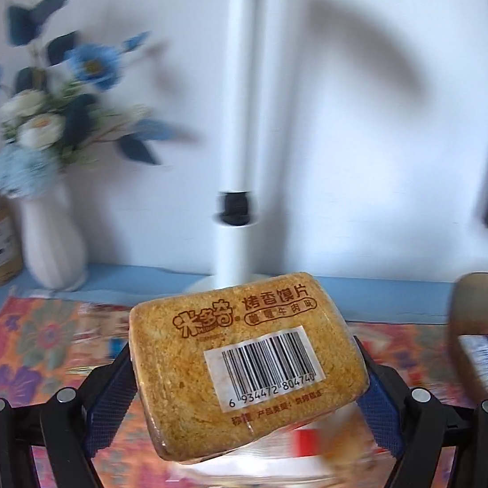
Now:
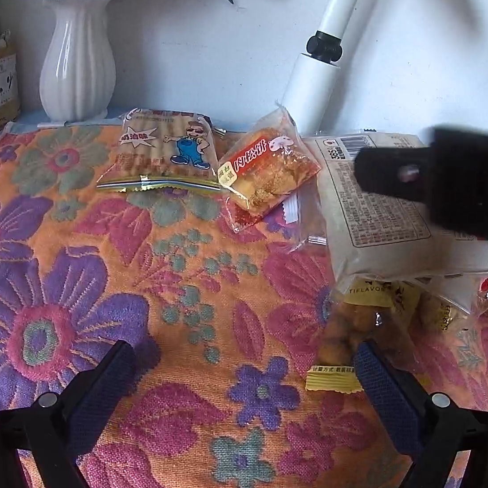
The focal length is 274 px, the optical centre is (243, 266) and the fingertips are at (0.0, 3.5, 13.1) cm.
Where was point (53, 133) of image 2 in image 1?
[42, 306]
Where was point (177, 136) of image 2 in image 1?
[111, 335]
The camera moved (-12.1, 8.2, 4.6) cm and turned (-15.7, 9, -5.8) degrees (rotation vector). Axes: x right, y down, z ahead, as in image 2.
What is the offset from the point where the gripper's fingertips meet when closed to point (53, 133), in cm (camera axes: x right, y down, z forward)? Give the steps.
Same point in image 1: (42, 306)
Lens distortion: too large to triangulate
Estimated depth ≈ 20.1 cm
Right of the camera ≈ -19.0 cm
Down from the camera ≈ -13.3 cm
Offset = (right, down, depth) - fingertips = (-19.0, -13.3, 20.1) - (0.0, 3.5, 13.1) = (-19.0, -16.8, 7.0) cm
Would the fingertips close on that exact spot? no
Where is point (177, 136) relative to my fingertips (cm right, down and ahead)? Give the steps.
Same point in image 1: (111, 335)
Lens distortion: too large to triangulate
Estimated depth ≈ 17.9 cm
Right of the camera ≈ -4.8 cm
Down from the camera ≈ -9.5 cm
Offset = (right, down, depth) - fingertips = (-4.8, -9.5, 17.9) - (0.0, 3.5, 13.1) = (-4.8, -13.0, 4.8) cm
Would the fingertips close on that exact spot? no
